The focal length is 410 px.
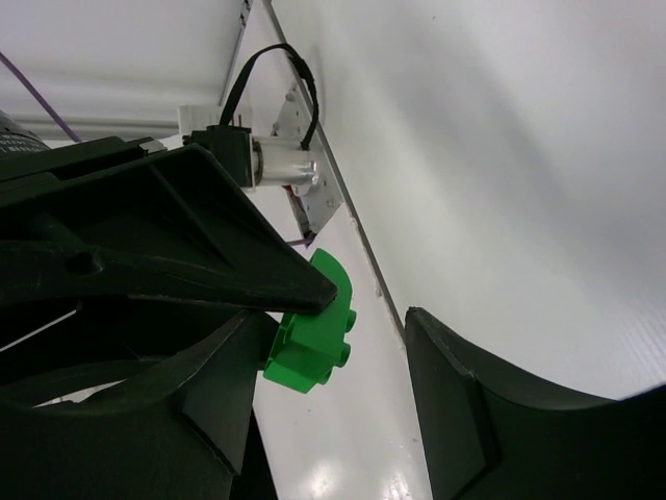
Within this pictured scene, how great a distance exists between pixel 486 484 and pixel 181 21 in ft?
2.722

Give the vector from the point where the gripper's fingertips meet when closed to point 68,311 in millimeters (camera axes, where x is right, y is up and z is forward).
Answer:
(-101, 0, 6)

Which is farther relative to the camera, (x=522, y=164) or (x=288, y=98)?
(x=288, y=98)

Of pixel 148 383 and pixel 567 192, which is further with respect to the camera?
pixel 567 192

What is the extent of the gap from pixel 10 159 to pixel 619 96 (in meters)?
0.308

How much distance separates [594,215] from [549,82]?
0.319 feet

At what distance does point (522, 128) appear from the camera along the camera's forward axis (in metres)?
0.305

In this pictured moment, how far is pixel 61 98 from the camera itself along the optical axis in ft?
2.504

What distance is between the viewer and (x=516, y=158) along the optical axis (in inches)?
12.33

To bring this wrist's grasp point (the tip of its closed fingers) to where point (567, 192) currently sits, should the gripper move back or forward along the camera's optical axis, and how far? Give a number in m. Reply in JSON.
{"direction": "forward", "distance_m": 0.134}

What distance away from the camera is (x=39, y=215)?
0.117 metres

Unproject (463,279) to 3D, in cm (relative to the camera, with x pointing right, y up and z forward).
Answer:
(11.2, -2.2, 37.2)

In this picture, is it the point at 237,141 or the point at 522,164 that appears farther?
the point at 237,141

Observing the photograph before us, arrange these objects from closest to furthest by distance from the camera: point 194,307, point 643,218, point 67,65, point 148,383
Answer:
point 148,383
point 194,307
point 643,218
point 67,65

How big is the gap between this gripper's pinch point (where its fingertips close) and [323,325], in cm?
0.5

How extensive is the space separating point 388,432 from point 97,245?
1.464 feet

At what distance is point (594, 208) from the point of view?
270 millimetres

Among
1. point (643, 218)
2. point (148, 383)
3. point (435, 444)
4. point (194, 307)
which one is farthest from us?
point (643, 218)

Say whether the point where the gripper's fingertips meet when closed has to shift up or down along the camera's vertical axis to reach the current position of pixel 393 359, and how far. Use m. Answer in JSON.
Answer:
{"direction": "down", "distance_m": 0.098}

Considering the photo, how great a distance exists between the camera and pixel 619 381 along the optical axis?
27.0 cm

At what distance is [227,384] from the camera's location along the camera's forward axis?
0.331ft

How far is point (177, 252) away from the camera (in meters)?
0.136

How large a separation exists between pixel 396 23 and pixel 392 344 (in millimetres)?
337

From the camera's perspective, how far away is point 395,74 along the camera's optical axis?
41.2 centimetres

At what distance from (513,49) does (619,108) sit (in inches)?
3.66

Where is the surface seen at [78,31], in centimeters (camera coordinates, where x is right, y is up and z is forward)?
(-43.2, 36.8, 66.7)

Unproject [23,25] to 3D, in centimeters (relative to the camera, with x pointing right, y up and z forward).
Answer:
(-49.5, 35.8, 63.5)
